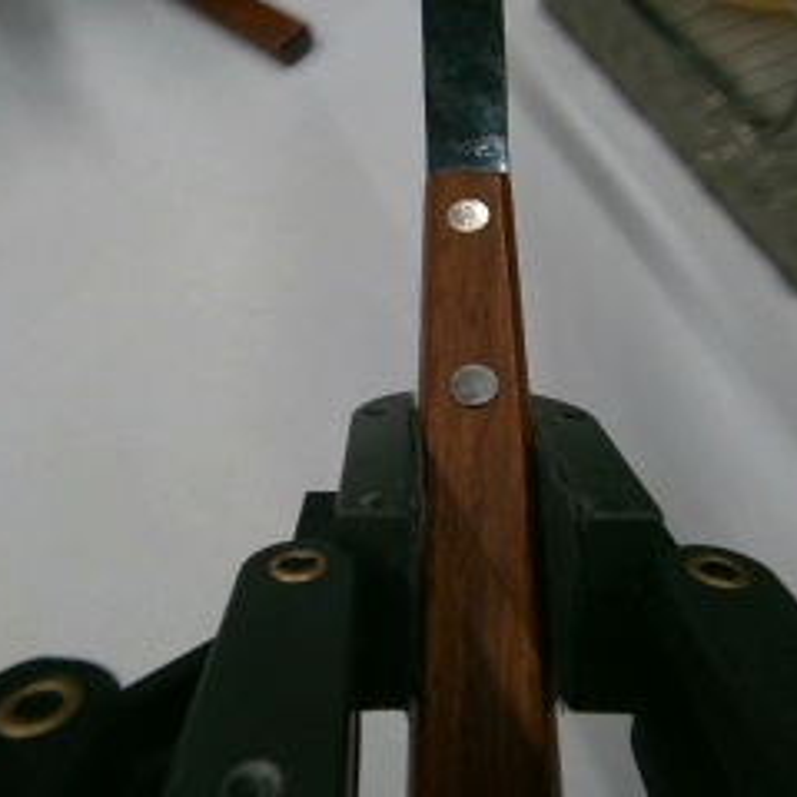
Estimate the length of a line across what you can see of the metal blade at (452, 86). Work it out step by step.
Real size: about 1.2 cm
Endpoints: (425, 87), (501, 85)
Size in pixels = sqrt((501 - 425)^2 + (87 - 85)^2) = 76 px
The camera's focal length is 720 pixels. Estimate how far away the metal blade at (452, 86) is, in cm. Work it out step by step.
Depth = focal length * real size / size in pixels = 720 * 1.2 / 76 = 11.4 cm
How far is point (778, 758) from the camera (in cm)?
4.6
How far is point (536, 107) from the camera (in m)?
0.232
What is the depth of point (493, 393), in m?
0.090
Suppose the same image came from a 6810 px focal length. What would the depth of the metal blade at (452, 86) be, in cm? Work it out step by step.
Depth = focal length * real size / size in pixels = 6810 * 1.2 / 76 = 107.5 cm
